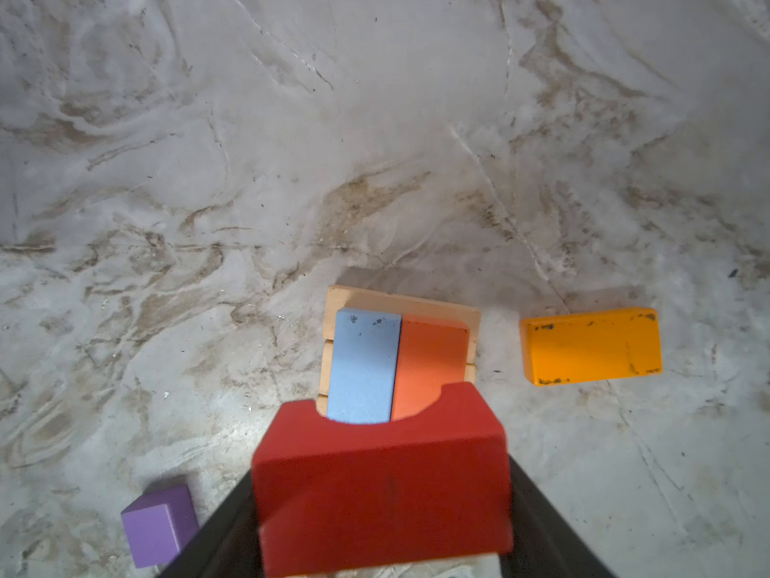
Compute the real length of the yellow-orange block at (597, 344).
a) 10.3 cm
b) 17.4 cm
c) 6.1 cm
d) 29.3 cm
c) 6.1 cm

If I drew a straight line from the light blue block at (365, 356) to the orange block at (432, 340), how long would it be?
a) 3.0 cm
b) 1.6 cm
a) 3.0 cm

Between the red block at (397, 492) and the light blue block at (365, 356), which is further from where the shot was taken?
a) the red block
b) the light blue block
b) the light blue block

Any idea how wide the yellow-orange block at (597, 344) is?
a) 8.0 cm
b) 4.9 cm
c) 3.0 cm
c) 3.0 cm

